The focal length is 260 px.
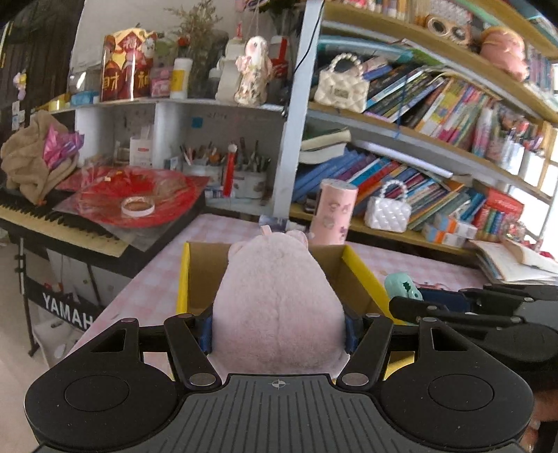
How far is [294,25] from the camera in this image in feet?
1.825

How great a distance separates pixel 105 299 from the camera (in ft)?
3.341

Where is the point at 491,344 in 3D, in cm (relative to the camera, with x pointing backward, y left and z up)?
(-8.7, -10.1, -5.0)

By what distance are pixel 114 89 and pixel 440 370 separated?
880mm

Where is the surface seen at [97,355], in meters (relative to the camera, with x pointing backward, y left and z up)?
(-0.060, 0.057, -0.036)

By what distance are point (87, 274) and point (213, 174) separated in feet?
2.531

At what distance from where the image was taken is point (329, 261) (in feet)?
1.262

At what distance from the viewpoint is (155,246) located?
1.521 ft

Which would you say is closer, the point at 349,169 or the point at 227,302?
the point at 227,302

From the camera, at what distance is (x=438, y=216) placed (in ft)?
2.221

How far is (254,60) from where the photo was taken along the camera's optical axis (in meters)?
0.494

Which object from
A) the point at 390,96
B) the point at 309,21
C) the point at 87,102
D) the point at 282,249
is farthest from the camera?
the point at 87,102

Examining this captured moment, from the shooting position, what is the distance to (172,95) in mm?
619

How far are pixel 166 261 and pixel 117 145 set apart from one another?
747mm

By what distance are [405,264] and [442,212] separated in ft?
0.803

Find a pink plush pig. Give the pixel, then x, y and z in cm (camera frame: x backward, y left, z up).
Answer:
(279,307), at (-10.6, 0.0, -2.8)

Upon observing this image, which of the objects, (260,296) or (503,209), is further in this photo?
(503,209)

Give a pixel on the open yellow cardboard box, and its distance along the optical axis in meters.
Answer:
(359,270), 0.346 meters

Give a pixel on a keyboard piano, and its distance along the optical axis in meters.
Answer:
(63, 227), 0.471 meters

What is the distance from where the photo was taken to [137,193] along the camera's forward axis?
57.0 centimetres
